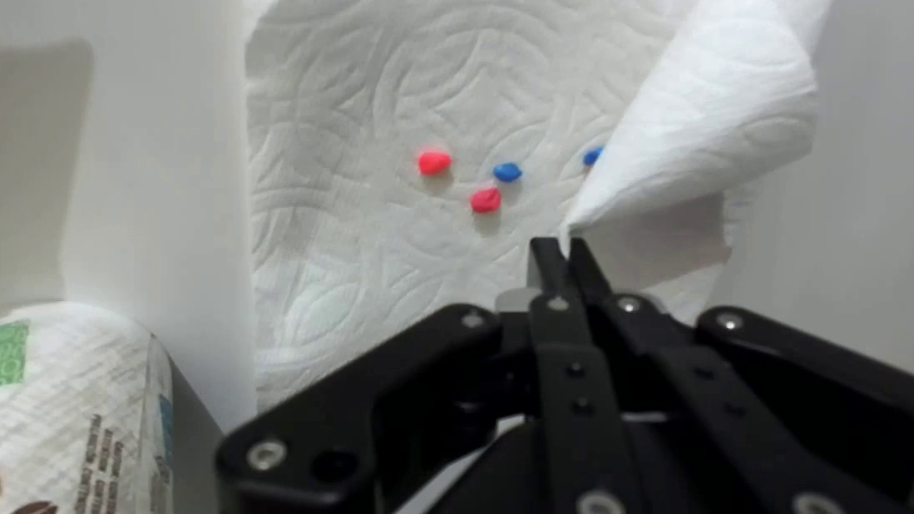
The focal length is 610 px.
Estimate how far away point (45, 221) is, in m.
0.162
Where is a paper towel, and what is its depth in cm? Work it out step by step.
Position in the image: (501, 42)
Opposite edges: (251, 161), (808, 149)
Apparent size = sqrt((808 - 251)**2 + (161 - 149)**2) = 557 px
Real size ~ 15.5 cm
Depth = focal length * real size / apparent size = 610 * 15.5 / 557 = 17.0 cm
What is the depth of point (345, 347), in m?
0.208
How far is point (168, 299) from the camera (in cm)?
18.3
